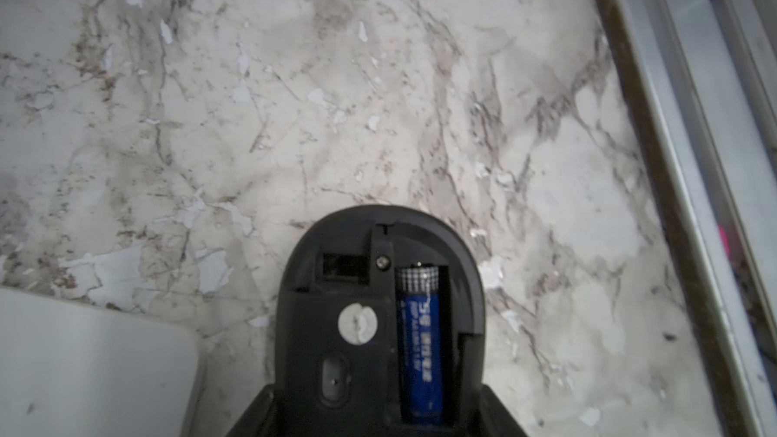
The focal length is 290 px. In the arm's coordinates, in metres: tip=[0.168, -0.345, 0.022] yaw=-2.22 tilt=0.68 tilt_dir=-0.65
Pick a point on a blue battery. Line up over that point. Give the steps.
Blue battery: pixel (418, 307)
Going straight down, the gripper lands at: (372, 398)
Gap right in the picture: about 0.013 m
Gap up in the picture: about 0.027 m
Picture right, in the arm's axes = (cos(yaw), sin(yaw)) = (cos(-2.22), sin(-2.22)) = (-0.605, -0.797)
Picture up, in the arm's axes = (-sin(yaw), cos(yaw)) = (0.797, -0.605)
Move = gap right * picture right + gap up * picture up = 0.013 * (-0.605, -0.797) + 0.027 * (0.797, -0.605) = (0.014, -0.027) m
New position = tip + move = (0.168, -0.345) + (0.014, -0.027) = (0.182, -0.372) m
Length of the move = sqrt(0.014^2 + (-0.027)^2) = 0.030 m
Lined up before the move (within 0.02 m)? 0.030 >= 0.02, so no
